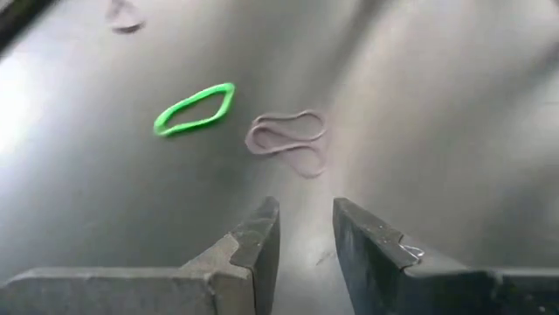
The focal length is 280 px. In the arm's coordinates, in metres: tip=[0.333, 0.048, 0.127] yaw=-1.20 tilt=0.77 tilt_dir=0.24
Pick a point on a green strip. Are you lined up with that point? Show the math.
Green strip: pixel (225, 87)
Spot straight below the gripper: (274, 248)
Error right in the picture ≈ -0.051 m
Error up in the picture ≈ 0.148 m
Picture right, in the arm's axes = (cos(yaw), sin(yaw)) = (cos(-1.20), sin(-1.20)) = (0.362, -0.932)
Picture up, in the arm's axes = (-sin(yaw), cos(yaw)) = (0.932, 0.362)
Move = error right · picture right + error up · picture up = -0.051 · (0.362, -0.932) + 0.148 · (0.932, 0.362) = (0.119, 0.101) m
Goal = tip + move = (0.333, 0.048) + (0.119, 0.101) = (0.452, 0.149) m
Length of the move = √(0.119² + 0.101²) = 0.156 m
Lined up (within 0.02 m)? 0.156 ≥ 0.02, so no
